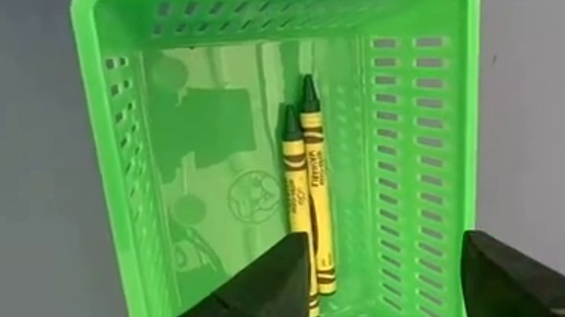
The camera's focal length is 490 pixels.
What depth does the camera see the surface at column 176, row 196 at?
7.2 in.
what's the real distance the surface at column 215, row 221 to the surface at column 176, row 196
0.7 in.
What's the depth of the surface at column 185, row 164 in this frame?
7.2 in.
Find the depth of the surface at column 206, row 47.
7.0 in.
